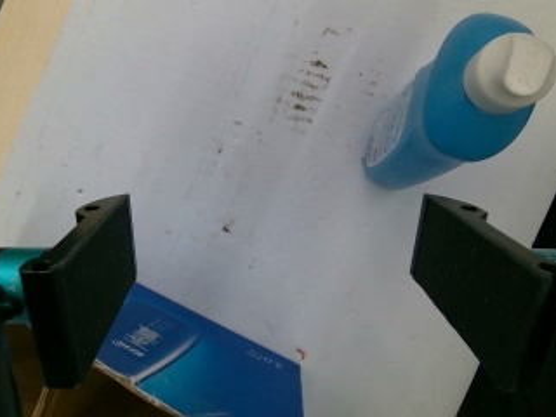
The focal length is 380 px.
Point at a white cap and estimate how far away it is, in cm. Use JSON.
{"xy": [511, 68], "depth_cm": 15.5}
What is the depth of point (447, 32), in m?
0.35
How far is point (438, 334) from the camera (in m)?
0.34
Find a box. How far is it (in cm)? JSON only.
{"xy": [176, 367], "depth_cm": 23.9}
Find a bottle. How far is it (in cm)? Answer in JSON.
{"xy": [457, 117], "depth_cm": 18.6}
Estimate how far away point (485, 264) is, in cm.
8.0
